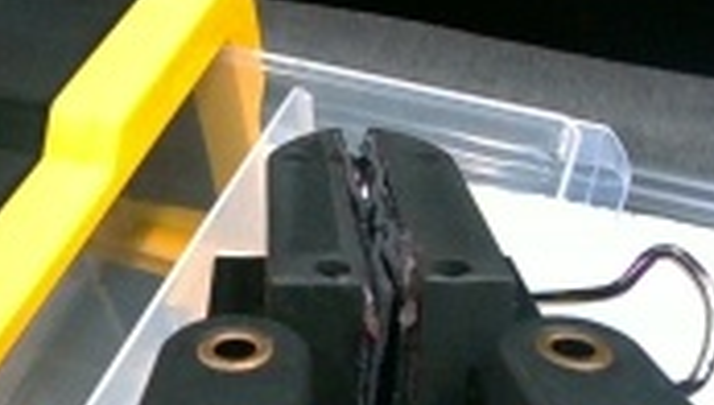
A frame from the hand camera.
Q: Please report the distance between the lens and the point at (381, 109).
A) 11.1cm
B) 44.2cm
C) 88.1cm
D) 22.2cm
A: D) 22.2cm
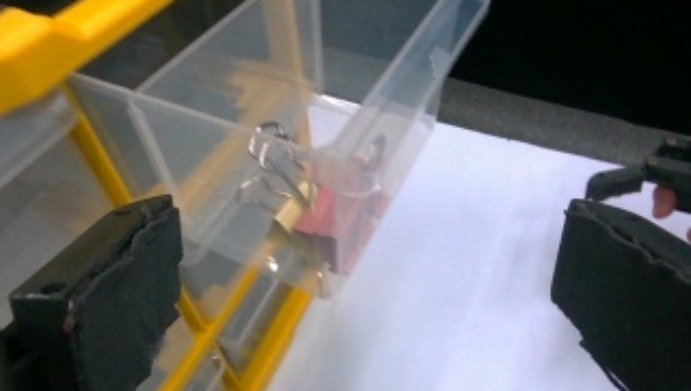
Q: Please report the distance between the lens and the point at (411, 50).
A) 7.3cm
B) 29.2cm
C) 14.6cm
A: C) 14.6cm
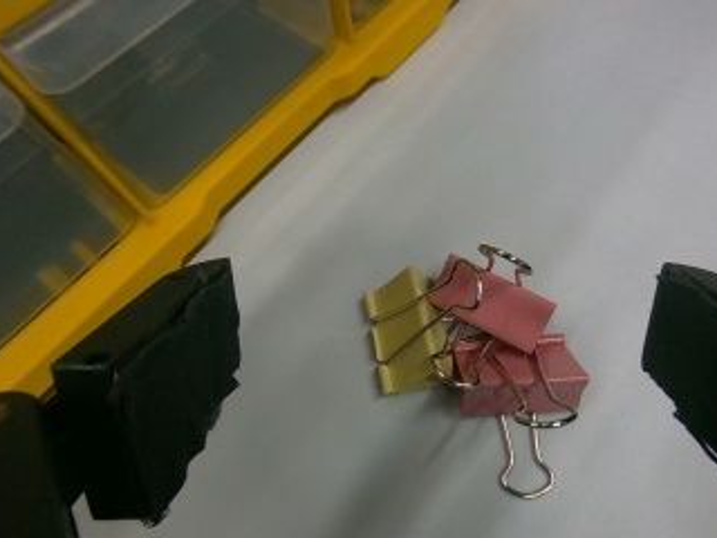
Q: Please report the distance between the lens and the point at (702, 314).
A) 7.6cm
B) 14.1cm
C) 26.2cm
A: A) 7.6cm
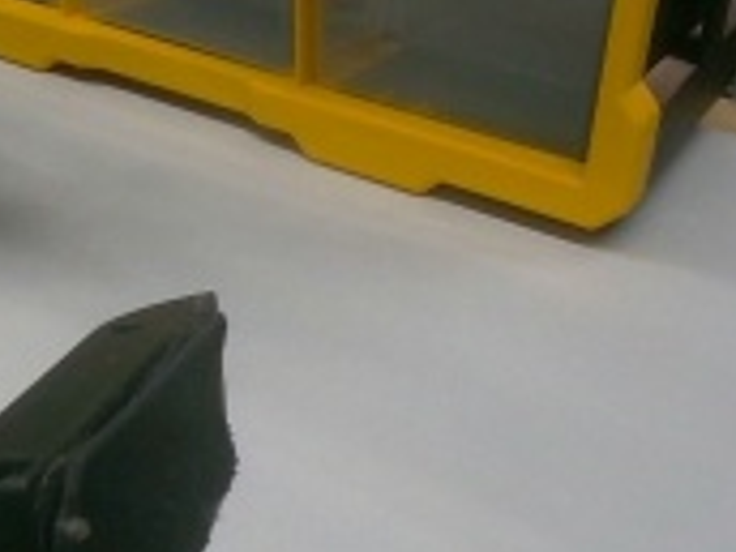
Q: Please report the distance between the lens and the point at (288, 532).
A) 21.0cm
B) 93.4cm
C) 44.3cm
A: A) 21.0cm
